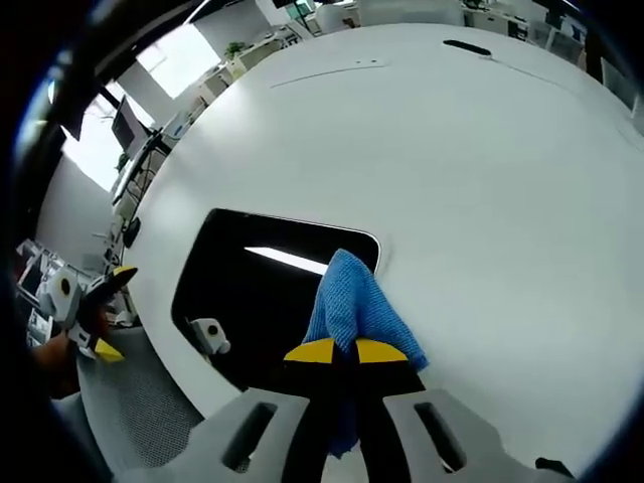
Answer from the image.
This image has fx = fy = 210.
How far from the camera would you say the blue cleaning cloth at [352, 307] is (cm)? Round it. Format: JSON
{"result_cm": 10}
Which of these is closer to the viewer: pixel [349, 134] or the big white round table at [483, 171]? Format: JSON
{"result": "big white round table at [483, 171]"}
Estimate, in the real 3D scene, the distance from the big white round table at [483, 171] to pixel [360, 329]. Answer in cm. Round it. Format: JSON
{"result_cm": 16}
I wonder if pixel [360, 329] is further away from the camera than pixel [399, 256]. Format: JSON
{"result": false}
